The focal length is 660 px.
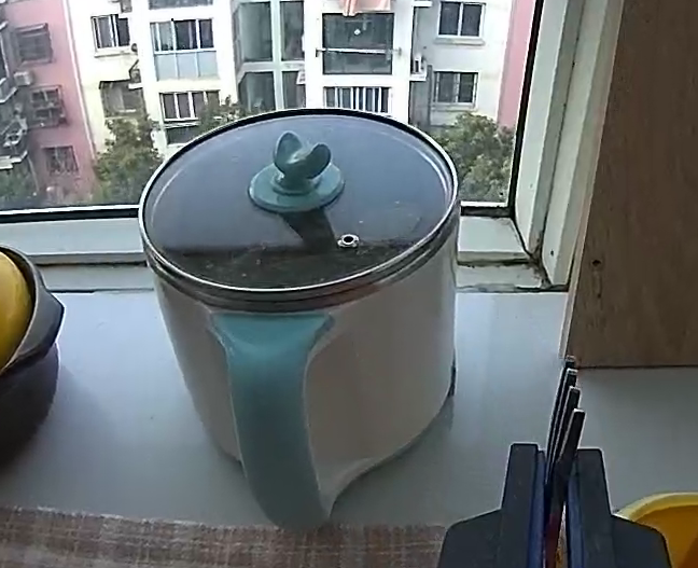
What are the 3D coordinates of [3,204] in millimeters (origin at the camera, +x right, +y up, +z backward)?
(-332, 73, -563)

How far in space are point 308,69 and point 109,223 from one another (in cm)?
21.8

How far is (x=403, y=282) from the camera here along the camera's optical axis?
0.982 ft

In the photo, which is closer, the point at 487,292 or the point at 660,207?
the point at 660,207

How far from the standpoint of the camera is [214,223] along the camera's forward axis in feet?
1.06

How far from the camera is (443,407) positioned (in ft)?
1.36

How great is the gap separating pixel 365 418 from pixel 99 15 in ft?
1.16

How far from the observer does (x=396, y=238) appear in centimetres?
30.4

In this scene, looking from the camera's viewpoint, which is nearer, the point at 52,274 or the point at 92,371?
the point at 92,371

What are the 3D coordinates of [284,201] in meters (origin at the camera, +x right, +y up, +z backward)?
(-0.033, 0.040, -0.326)

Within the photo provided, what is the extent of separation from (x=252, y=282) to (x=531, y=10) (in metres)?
0.29

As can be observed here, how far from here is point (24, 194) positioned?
55.5 centimetres

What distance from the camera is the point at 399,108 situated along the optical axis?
48.5 centimetres

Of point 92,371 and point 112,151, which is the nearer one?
point 92,371

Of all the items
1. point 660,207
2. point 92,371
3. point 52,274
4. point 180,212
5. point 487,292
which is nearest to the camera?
point 180,212

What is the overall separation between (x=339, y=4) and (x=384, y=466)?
30.5 cm

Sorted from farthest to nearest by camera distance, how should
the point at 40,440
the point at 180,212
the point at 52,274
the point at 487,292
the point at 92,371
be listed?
1. the point at 52,274
2. the point at 487,292
3. the point at 92,371
4. the point at 40,440
5. the point at 180,212

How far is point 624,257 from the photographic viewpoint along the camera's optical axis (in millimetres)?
381

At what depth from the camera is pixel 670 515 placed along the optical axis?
0.662 feet

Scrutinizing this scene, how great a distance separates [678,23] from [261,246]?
0.24 meters

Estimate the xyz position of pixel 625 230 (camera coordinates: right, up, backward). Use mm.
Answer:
(164, 33, -372)

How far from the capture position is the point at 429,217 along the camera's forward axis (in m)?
0.32

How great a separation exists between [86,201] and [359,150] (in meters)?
0.31
